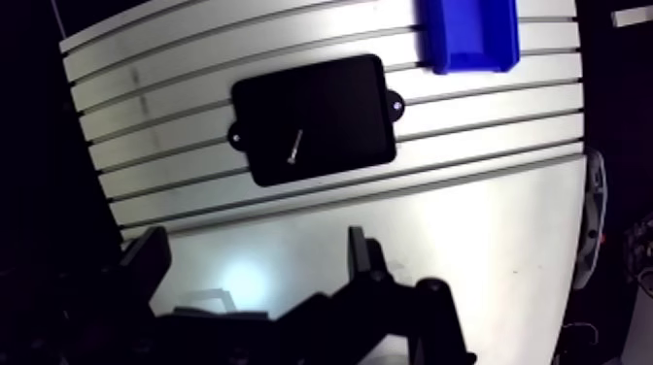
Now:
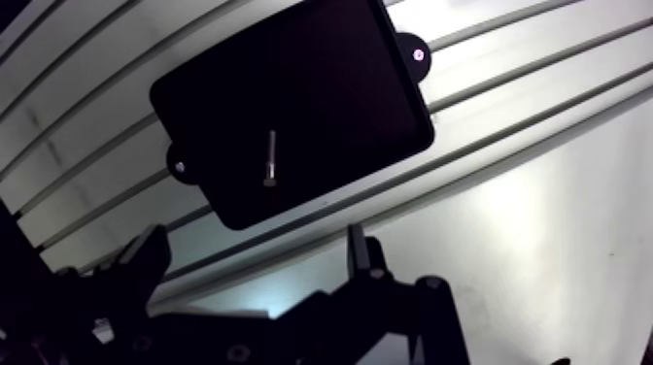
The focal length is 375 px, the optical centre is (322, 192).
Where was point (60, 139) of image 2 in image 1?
[152, 97]
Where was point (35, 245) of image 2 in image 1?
[97, 168]
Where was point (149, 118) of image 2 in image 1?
[224, 102]
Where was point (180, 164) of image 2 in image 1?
[236, 136]
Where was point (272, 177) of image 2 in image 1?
[293, 157]
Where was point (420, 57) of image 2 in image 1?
[398, 107]
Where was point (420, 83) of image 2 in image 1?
[393, 122]
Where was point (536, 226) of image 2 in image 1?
[456, 232]
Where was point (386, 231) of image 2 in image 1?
[354, 209]
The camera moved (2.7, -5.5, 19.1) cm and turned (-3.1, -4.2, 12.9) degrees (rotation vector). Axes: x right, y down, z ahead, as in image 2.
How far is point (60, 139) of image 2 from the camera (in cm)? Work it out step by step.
Same point in image 1: (152, 97)
Lens distortion: too large to triangulate
Depth ~ 29.9 cm
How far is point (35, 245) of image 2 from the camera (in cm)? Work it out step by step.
Same point in image 1: (97, 168)
Lens distortion: too large to triangulate
Depth ~ 34.8 cm
